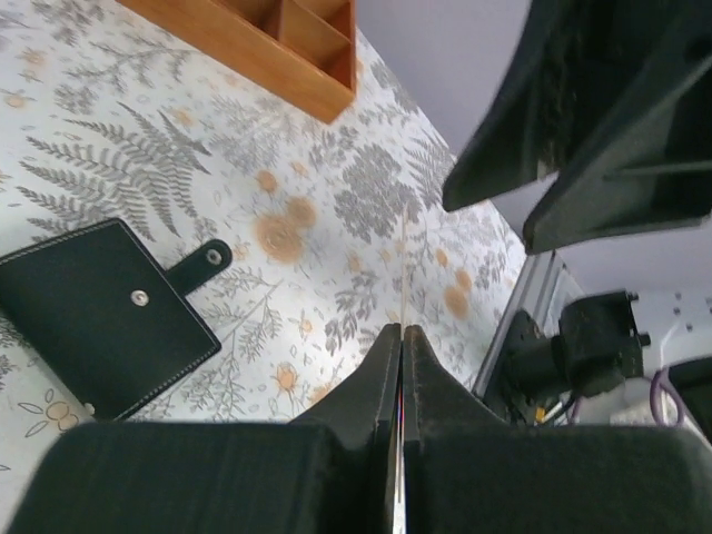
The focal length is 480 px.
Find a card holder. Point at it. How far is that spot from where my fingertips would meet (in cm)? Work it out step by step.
Where the fingertips would meet: at (403, 332), depth ≈ 14.9 cm
Card holder: at (88, 297), depth ≈ 25.9 cm
Ahead = object depth − fingertip depth = 25.9 − 14.9 = 11.0 cm
Right of the fingertips ≈ -17.4 cm
Down from the fingertips ≈ -0.5 cm
Distance = √(ahead² + right² + down²) = √(11.0² + (-17.4)² + (-0.5)²) = 20.6 cm
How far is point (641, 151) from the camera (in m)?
0.167
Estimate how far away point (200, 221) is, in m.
0.351
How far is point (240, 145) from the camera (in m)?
0.412
